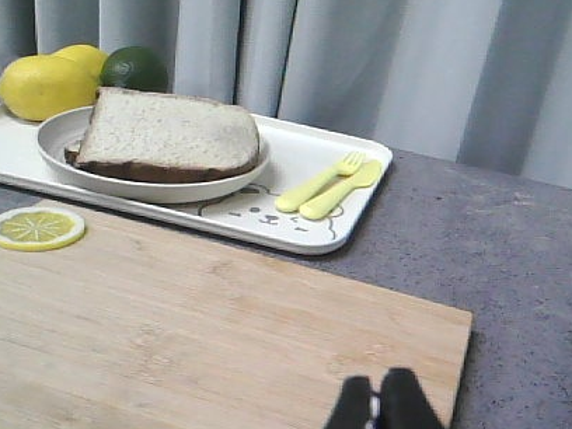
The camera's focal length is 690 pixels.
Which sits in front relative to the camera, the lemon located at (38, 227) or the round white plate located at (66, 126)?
The lemon is the nearer one.
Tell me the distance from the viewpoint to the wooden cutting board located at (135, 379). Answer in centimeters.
Roughly 35.9 cm.
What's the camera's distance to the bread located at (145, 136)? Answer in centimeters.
The depth is 56.8 cm.
